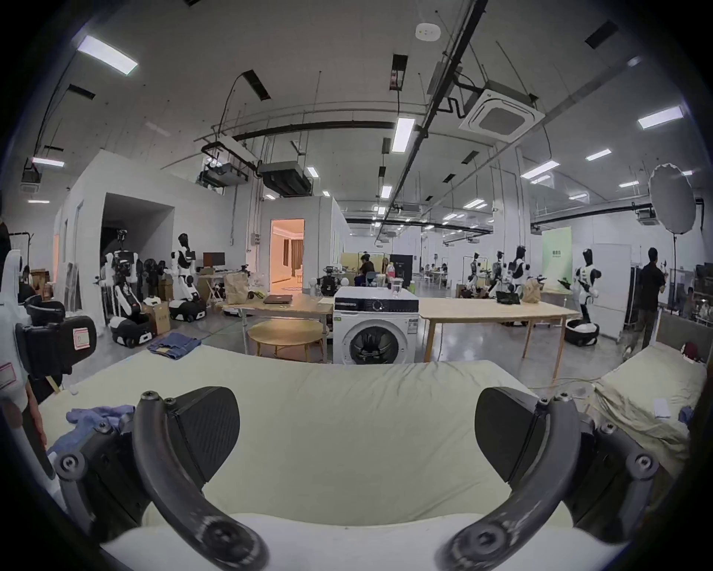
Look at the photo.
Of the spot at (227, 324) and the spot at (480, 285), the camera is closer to the spot at (227, 324).
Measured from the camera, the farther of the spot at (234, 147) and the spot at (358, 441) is the spot at (234, 147).
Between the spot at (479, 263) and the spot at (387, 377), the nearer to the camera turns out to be the spot at (387, 377).
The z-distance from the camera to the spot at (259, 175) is 4.9 m.
